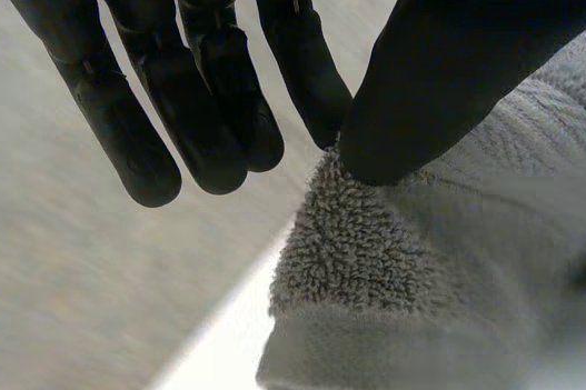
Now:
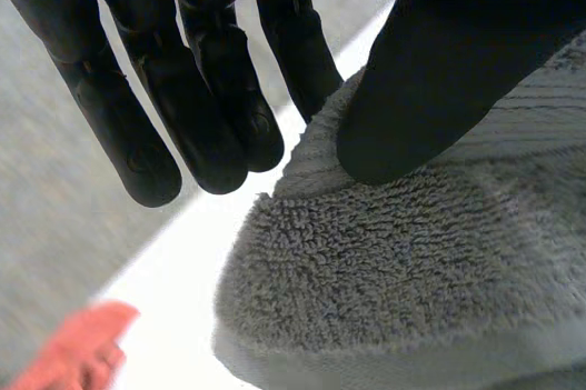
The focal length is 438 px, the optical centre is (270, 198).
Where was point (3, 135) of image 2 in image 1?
[5, 245]
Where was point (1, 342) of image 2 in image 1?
out of view
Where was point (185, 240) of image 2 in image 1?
[221, 356]
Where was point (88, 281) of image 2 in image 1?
out of view
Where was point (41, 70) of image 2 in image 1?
[48, 168]
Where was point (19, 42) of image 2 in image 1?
[23, 140]
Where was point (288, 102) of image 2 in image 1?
hidden
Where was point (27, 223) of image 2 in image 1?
[31, 348]
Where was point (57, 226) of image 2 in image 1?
[67, 347]
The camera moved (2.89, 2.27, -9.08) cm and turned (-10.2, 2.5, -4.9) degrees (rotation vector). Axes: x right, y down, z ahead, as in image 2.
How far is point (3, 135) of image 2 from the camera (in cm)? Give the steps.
Match in image 1: (5, 245)
Lens distortion: small
Without the rotation = (5, 245) rotated by (10.2, -2.5, 4.9) degrees = (-22, 143)
Shift in x = -22 − 3 = -25 px
Pixels from centre = -22 − 270 = -292 px
Depth = (focal length × move right − pixels from centre × move ahead) ÷ shift = (438 × 2.89 − (-292) × (-9.08)) ÷ (-25) = (1265.82 − 2651.36) ÷ (-25) = -1385.54 ÷ (-25) = 55.4 cm
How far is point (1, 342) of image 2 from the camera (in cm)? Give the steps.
Match in image 1: out of view, so can't triangulate
Depth ≈ 60.3 cm
